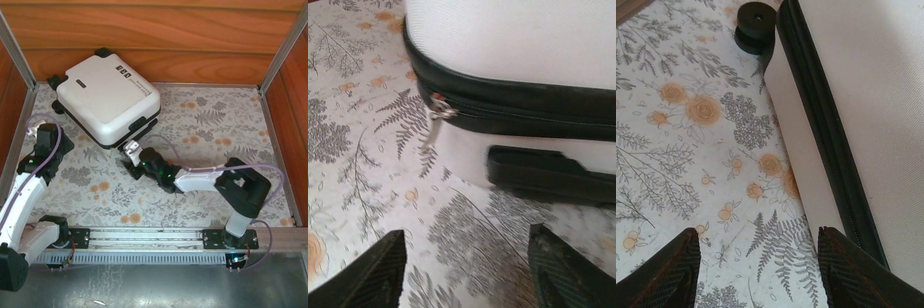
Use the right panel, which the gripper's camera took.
Pointing the fingers straight at the black wheel at (756, 25) calls for a shift of 5 millimeters left and 77 millimeters up.
